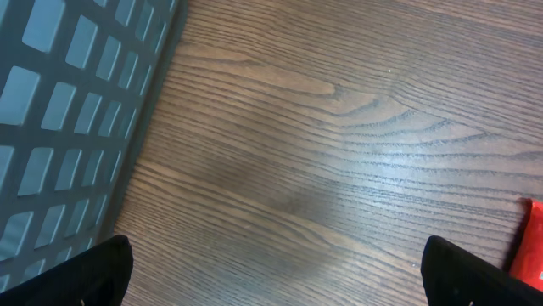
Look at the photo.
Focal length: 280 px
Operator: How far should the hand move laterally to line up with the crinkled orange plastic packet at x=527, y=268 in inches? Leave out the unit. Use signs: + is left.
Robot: -7.8
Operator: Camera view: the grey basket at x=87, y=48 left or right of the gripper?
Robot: left
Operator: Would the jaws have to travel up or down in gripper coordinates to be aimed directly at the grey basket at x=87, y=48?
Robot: up
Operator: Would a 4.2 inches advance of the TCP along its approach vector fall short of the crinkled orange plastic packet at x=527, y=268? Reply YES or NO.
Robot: NO
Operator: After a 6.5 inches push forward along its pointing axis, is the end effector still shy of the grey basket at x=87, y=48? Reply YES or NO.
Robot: NO
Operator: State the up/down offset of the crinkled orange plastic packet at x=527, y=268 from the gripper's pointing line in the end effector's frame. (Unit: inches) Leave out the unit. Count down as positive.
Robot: +3.9
